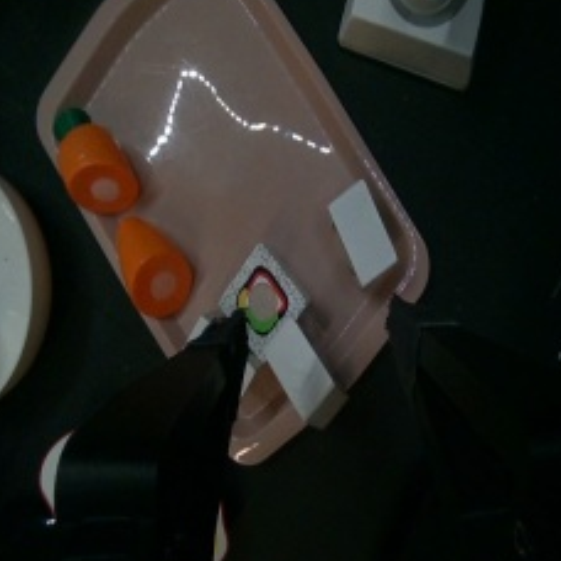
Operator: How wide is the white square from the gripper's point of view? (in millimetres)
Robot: 20 mm
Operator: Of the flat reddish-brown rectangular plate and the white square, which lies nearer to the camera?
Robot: the white square
